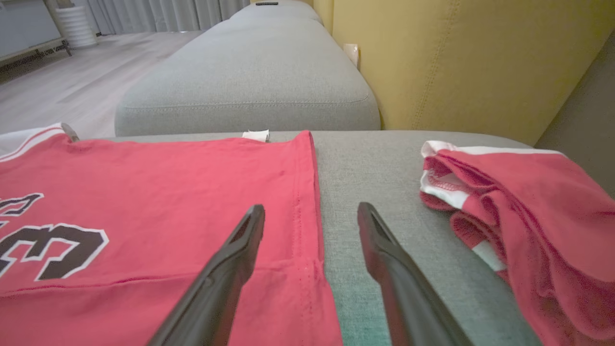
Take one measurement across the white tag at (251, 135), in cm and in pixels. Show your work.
True size ≈ 3.0 cm
Endpoints: (242, 135), (268, 135)
Size in pixels = 268 − 242 = 26 px
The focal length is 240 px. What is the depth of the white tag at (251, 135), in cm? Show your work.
Distance = focal length × true size ÷ size in pixels = 240 × 3.0 ÷ 26 = 27.7 cm
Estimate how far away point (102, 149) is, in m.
0.238
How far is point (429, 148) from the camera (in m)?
0.179
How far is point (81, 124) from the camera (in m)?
1.089
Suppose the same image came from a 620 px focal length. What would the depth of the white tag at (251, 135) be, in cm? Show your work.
Distance = focal length × true size ÷ size in pixels = 620 × 3.0 ÷ 26 = 71.5 cm
